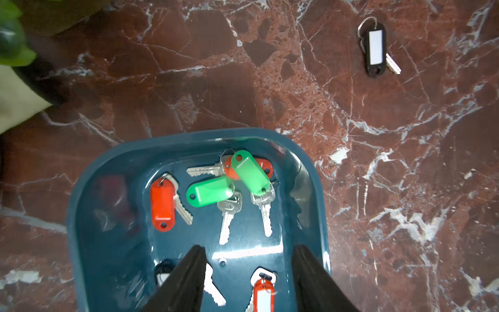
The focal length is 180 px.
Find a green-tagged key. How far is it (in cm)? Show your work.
Location: (252, 174)
Edge pixels: (235, 153), (265, 192)
Size in the image = √((265 - 235)² + (192 - 153)²) = 49 px
True size ≈ 4.7 cm
Distance from the camera = focal length × true size / size in the image = 180 × 4.7 / 49 = 17.3 cm
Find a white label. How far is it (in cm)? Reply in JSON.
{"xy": [375, 35], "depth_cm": 17.6}
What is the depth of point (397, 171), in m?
0.193
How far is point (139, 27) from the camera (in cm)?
16.4
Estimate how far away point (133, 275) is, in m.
0.154
